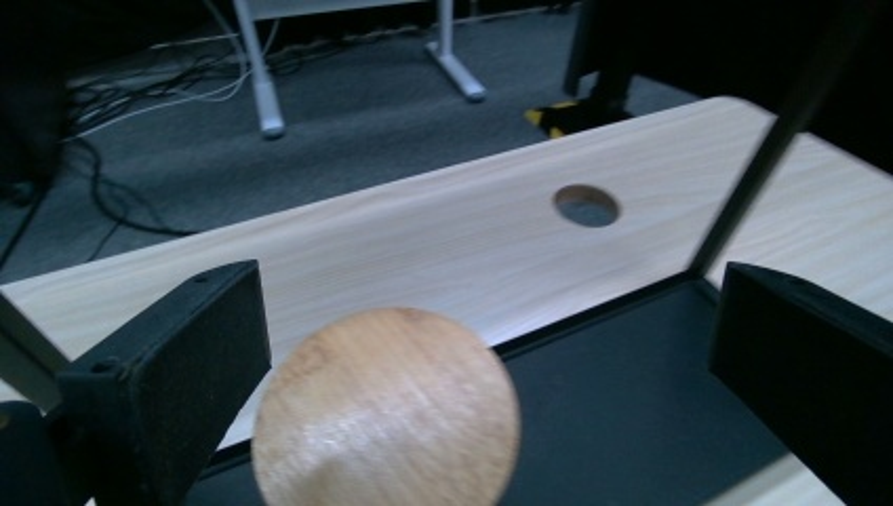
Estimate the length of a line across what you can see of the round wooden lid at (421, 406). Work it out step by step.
Physical size ~ 6.7 cm
Endpoints: (262, 406), (517, 406)
Apparent size = 517 - 262 = 255 px
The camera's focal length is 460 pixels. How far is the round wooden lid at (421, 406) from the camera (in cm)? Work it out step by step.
Distance = focal length * physical size / apparent size = 460 * 6.7 / 255 = 12.1 cm
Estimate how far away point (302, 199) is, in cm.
130.0
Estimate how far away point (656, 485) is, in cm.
19.4
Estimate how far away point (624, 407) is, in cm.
21.8
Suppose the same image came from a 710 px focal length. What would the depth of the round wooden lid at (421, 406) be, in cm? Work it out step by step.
Distance = focal length * physical size / apparent size = 710 * 6.7 / 255 = 18.7 cm
